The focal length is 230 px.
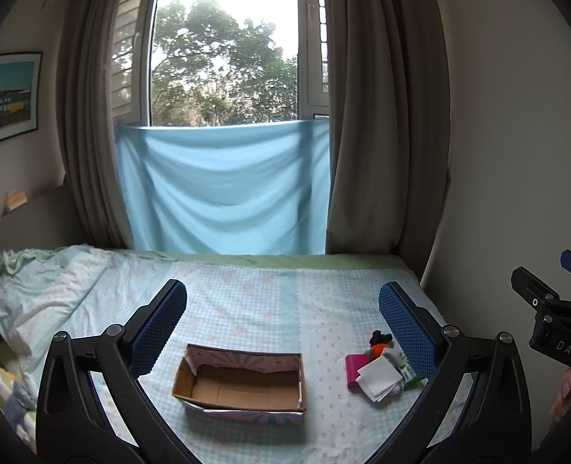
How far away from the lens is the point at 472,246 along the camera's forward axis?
2.272 feet

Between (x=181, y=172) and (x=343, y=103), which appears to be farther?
(x=181, y=172)

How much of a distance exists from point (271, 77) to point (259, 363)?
1.212 metres

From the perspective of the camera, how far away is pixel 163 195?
118.5 cm

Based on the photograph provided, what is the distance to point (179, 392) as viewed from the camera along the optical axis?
416mm

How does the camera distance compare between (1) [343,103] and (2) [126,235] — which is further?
(2) [126,235]

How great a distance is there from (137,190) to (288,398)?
1.334 m

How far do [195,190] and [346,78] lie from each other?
93.9 cm

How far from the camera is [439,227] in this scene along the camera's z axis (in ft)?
3.084

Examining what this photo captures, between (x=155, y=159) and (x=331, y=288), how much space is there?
1.131 meters

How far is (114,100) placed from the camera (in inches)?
37.64

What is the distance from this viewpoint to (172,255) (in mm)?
1075

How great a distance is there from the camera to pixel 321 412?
0.449 m

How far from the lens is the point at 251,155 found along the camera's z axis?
43.21 inches

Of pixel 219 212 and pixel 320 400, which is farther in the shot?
pixel 219 212

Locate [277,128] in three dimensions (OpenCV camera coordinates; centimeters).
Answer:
(-4.0, -50.8, 104.4)

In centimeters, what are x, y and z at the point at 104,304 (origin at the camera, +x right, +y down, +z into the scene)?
(-76.7, 32.6, 71.5)

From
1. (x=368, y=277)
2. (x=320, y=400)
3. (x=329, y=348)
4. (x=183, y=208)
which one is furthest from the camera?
(x=183, y=208)

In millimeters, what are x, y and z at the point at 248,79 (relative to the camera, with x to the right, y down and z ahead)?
(-189, -774, 968)

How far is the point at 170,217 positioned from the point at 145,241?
0.992 ft

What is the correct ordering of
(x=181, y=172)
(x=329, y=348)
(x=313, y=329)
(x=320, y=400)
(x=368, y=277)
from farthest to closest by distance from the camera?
(x=181, y=172) > (x=368, y=277) > (x=313, y=329) > (x=329, y=348) > (x=320, y=400)

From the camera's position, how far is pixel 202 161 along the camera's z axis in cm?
110.3

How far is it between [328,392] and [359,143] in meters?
0.898
